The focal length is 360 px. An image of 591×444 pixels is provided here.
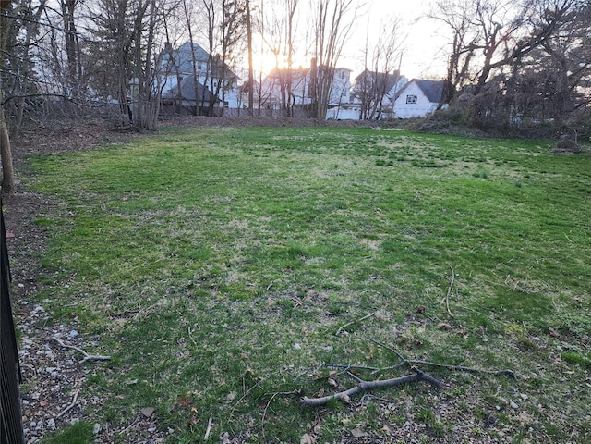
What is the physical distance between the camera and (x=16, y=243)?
429 cm

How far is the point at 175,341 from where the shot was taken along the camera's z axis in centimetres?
273

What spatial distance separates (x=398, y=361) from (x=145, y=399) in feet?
5.57

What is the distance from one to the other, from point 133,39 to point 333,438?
15.6m

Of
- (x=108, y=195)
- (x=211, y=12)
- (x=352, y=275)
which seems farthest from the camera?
(x=211, y=12)

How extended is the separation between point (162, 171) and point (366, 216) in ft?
17.5

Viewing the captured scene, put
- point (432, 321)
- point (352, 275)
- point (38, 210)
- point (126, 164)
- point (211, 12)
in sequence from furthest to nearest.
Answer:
1. point (211, 12)
2. point (126, 164)
3. point (38, 210)
4. point (352, 275)
5. point (432, 321)

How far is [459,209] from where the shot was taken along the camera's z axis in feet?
20.2

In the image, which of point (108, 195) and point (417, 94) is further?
point (417, 94)

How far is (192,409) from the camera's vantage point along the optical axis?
2.13 metres

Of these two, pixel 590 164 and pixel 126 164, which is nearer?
pixel 126 164

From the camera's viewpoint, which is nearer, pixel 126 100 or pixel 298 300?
pixel 298 300

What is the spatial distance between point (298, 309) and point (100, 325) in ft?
5.36

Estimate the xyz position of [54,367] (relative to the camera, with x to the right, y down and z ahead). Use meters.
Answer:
(-1.64, 0.99, 2.46)

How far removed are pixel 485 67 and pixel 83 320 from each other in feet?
93.2

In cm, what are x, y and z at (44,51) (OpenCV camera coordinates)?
(-343, -233, 493)

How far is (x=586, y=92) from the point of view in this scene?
19.4 m

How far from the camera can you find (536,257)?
4363 mm

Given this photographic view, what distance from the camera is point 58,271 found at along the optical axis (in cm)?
372

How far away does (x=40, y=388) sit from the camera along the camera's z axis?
2260 mm

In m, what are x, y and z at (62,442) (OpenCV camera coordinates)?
(-1.23, 1.16, 1.90)

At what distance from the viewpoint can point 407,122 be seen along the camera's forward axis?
27719 millimetres

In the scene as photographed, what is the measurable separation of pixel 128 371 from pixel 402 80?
5803 cm
